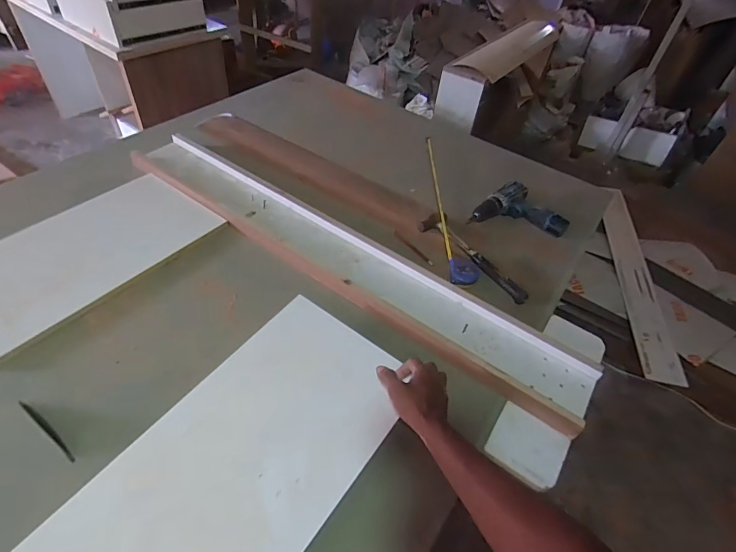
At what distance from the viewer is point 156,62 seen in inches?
82.95

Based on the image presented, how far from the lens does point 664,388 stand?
1.762 meters

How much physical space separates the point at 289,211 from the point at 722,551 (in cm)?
172.1

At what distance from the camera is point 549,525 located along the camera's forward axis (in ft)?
1.336

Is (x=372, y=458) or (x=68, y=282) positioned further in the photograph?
(x=68, y=282)

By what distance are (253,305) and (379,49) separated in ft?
7.628

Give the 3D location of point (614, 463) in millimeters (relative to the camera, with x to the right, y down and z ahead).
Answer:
(936, 711, 1553)

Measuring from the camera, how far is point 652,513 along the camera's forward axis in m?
1.444

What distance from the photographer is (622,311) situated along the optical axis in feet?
5.854

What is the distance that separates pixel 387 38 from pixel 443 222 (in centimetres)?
202.5

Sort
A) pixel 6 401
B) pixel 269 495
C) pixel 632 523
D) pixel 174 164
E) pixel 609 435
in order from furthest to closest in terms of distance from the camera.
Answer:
1. pixel 609 435
2. pixel 632 523
3. pixel 174 164
4. pixel 6 401
5. pixel 269 495

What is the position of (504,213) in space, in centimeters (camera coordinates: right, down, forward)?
(36.5, -16.7, 109.6)

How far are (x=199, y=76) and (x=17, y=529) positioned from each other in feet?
7.806

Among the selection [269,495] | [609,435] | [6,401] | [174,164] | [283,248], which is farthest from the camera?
[609,435]

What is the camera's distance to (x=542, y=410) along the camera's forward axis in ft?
2.303

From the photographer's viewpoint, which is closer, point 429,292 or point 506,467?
point 506,467

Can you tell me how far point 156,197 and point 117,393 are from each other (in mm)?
578

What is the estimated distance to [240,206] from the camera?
1045 mm

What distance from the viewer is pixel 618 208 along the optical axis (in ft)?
7.091

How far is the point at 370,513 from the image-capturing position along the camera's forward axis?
1.933 ft

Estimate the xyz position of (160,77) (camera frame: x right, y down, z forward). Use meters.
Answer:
(-1.096, -1.049, 2.163)

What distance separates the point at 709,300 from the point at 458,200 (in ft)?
5.023

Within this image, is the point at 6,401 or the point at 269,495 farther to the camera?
the point at 6,401
